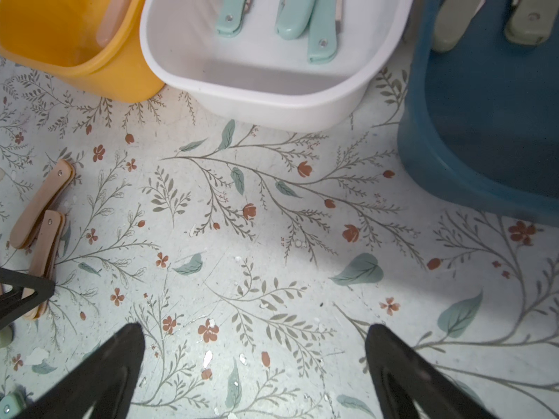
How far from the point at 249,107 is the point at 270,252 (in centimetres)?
10.0

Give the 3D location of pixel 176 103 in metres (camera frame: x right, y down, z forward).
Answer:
(-0.100, -0.096, 0.216)

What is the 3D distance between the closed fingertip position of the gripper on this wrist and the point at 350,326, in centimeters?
9.7

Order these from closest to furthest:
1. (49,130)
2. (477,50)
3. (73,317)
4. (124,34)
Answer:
1. (124,34)
2. (477,50)
3. (73,317)
4. (49,130)

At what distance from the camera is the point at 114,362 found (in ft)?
0.237

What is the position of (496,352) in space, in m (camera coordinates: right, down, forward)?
(0.127, 0.079, 0.156)

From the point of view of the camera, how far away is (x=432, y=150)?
110 mm

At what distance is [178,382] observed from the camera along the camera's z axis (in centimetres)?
18.4

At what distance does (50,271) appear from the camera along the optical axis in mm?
214

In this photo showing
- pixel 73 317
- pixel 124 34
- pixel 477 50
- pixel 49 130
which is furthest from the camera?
pixel 49 130

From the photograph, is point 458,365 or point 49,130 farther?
point 49,130

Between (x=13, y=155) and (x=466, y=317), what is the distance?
458 mm

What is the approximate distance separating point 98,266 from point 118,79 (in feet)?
0.522

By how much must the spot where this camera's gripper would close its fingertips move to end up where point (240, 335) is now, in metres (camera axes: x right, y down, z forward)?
(-0.021, 0.041, 0.085)

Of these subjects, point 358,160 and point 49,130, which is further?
point 49,130

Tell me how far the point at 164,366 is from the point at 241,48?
0.265 meters

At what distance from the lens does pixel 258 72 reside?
202 millimetres

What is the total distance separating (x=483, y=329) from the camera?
0.158 metres

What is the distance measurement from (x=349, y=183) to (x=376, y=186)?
0.73 inches

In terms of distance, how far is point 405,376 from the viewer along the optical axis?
79mm

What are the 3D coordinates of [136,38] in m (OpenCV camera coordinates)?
(-0.108, -0.120, 0.164)

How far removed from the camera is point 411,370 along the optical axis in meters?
0.076

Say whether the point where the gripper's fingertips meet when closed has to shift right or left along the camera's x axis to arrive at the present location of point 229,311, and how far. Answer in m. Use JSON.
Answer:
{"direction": "left", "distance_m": 0.031}

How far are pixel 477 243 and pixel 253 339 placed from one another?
0.532ft

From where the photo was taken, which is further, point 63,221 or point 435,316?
point 63,221

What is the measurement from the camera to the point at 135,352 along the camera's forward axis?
0.282ft

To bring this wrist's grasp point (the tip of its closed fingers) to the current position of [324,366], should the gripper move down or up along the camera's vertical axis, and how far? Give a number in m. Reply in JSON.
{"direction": "down", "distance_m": 0.052}
